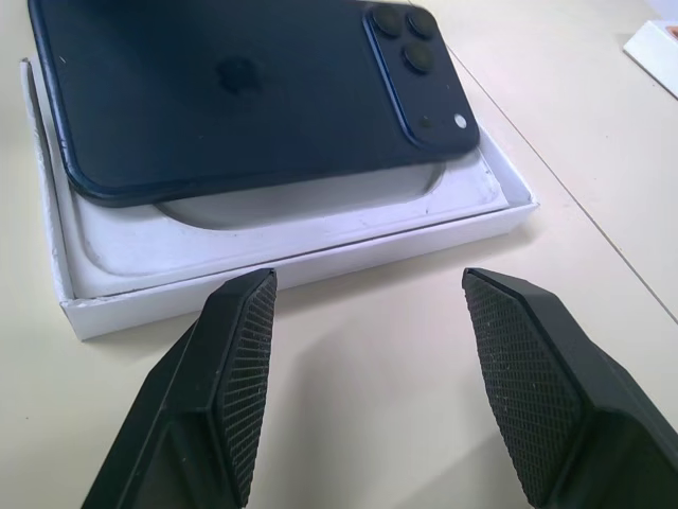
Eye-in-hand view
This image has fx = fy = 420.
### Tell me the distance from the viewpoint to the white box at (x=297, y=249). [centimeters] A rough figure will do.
Looks like 14 cm.

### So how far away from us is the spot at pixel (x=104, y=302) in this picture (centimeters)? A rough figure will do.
It's 11 cm away.

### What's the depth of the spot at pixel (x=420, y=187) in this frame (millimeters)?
179 mm or so.

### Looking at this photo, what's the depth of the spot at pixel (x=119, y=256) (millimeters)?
It's roughly 118 mm from the lens.

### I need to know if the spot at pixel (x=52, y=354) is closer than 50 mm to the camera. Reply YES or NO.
NO

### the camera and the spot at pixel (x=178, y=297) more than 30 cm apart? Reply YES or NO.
NO

